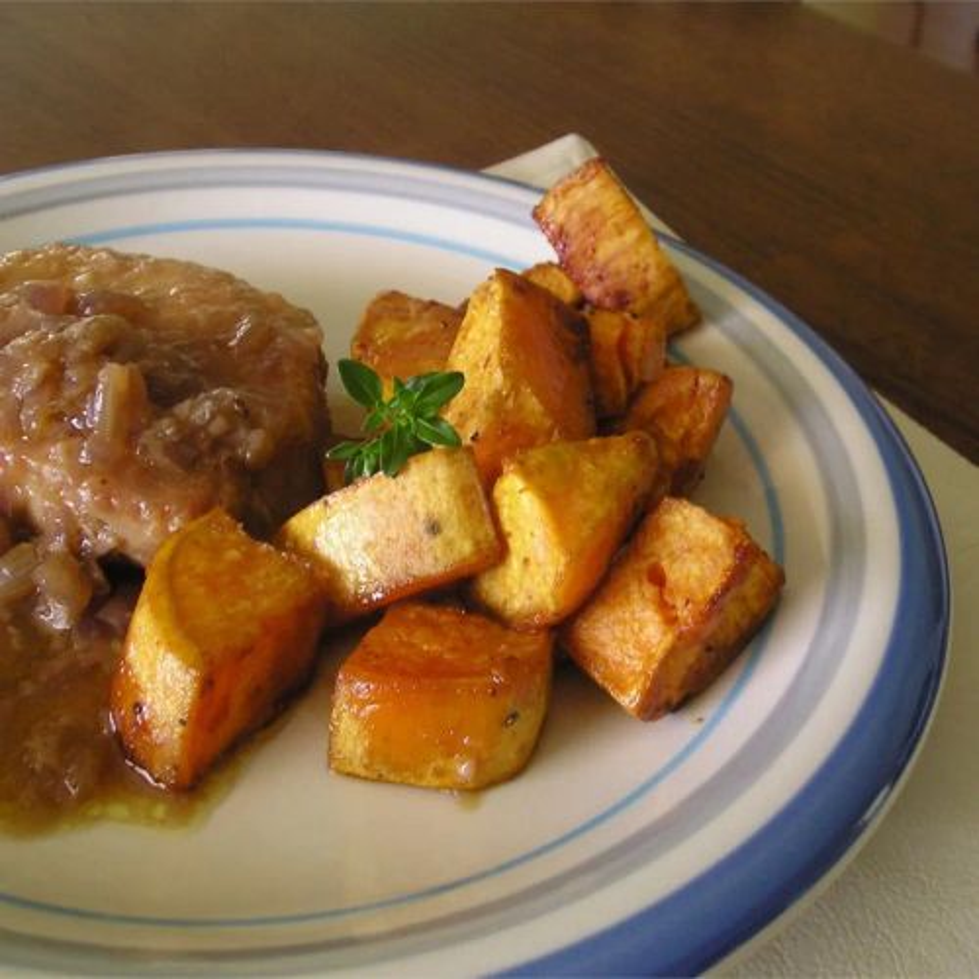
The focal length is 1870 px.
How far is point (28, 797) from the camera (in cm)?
33.1
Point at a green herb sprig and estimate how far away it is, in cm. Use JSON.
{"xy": [396, 419], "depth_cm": 34.9}
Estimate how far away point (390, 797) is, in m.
0.330
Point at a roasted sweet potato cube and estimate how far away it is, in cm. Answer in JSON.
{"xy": [212, 647], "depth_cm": 32.7}
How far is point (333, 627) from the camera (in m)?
0.358
